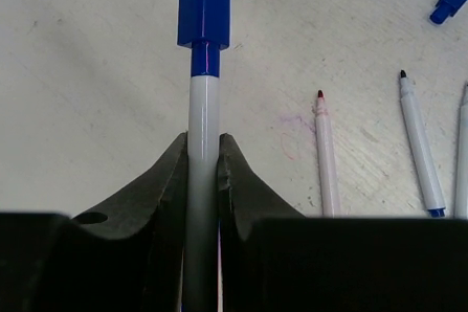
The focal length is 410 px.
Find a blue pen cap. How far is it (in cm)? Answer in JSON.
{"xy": [203, 32], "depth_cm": 12.0}
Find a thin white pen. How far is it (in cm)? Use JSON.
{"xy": [466, 174], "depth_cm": 23.0}
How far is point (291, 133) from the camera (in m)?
0.263
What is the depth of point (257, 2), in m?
0.288
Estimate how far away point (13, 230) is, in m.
0.034
